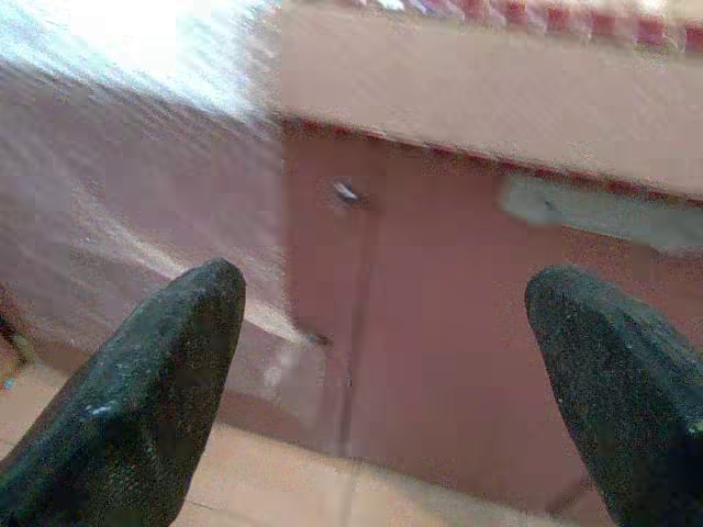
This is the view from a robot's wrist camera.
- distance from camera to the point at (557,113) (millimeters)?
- Depth: 238 millimeters.
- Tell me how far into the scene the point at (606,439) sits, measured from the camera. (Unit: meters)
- 0.073 meters.
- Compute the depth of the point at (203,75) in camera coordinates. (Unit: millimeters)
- Depth: 242 millimeters.
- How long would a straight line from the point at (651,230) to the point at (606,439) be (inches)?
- Roughly 10.9 inches.
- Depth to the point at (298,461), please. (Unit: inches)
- Estimated at 32.7 inches.
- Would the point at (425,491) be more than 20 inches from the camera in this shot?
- yes
